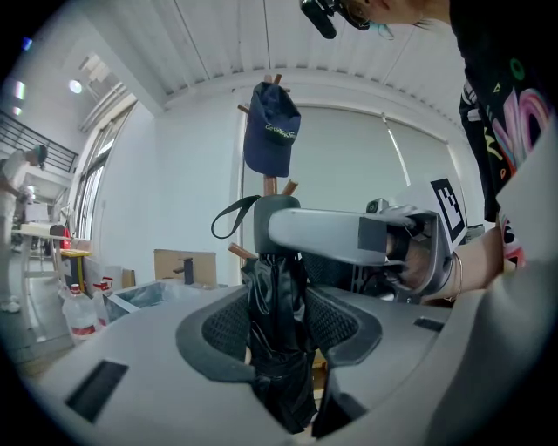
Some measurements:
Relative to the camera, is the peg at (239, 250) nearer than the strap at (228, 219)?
Yep.
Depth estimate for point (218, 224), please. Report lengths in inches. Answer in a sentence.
The z-distance from the camera to point (218, 224) is 34.5 in.
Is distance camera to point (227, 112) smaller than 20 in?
Nope.
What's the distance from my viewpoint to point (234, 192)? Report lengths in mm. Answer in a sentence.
The range from the camera to point (234, 192) is 1014 mm.
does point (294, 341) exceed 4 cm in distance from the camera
Yep.
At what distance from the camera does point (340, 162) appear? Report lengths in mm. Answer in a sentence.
Point (340, 162) lies at roughly 1151 mm from the camera.
